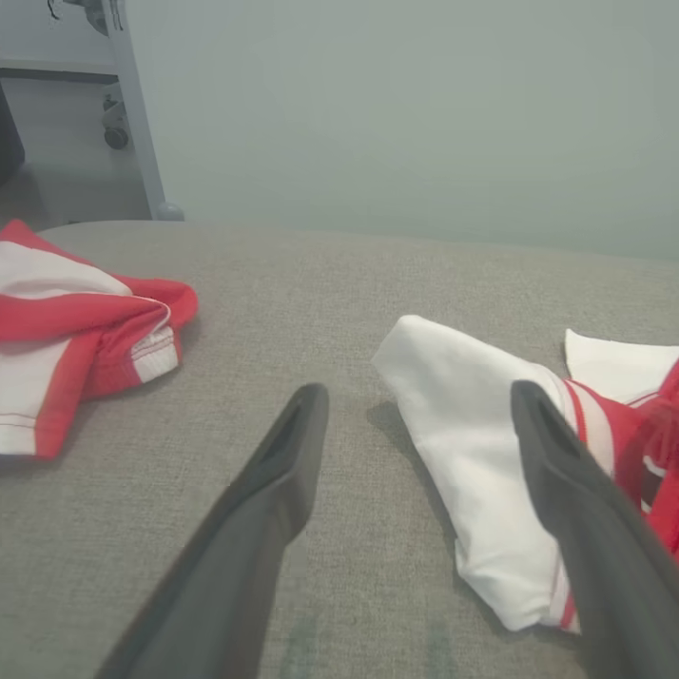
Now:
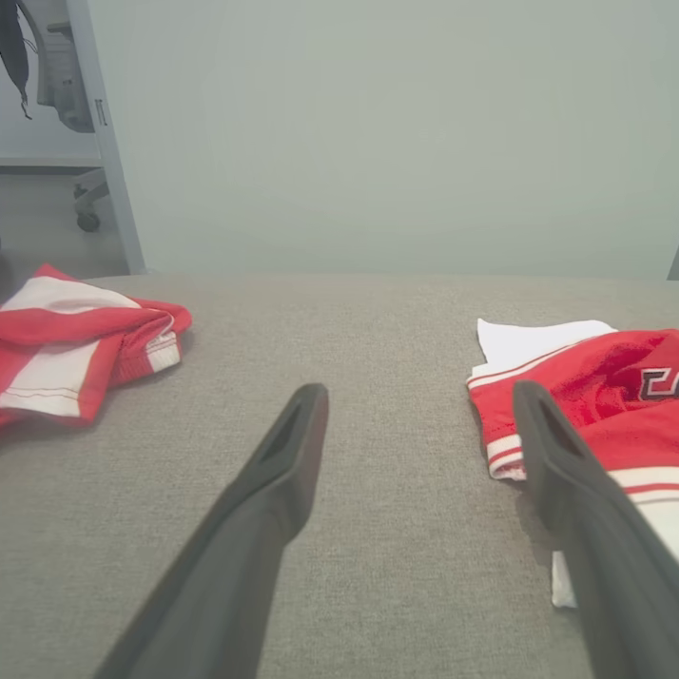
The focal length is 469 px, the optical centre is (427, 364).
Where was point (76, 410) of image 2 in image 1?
[31, 444]
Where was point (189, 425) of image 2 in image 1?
[182, 471]
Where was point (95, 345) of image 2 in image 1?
[64, 347]
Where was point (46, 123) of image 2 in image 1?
[74, 24]
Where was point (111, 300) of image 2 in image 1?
[90, 280]
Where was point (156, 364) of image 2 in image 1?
[145, 373]
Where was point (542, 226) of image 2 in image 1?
[621, 187]
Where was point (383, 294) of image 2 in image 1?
[439, 275]
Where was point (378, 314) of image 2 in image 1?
[433, 306]
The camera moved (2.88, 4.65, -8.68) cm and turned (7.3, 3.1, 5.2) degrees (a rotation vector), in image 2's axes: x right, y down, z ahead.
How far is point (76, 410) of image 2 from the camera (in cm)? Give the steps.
In image 1: (31, 444)
Lens distortion: too large to triangulate
Depth ≈ 26.2 cm
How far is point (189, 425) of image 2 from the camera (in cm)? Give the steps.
In image 1: (182, 471)
Lens distortion: small
Without the rotation = (182, 471) rotated by (-7.3, -3.1, -5.2) degrees = (152, 566)
Disparity in y = 566 - 425 = 141 px
Pixels from centre = 566 - 364 = 202 px
Depth = (focal length × move down - pixels from centre × move ahead) / disparity = (469 × 4.65 - 202 × (-8.68)) / 141 = (2180.85 - (-1753.36)) / 141 = 3934.21 / 141 = 27.9 cm
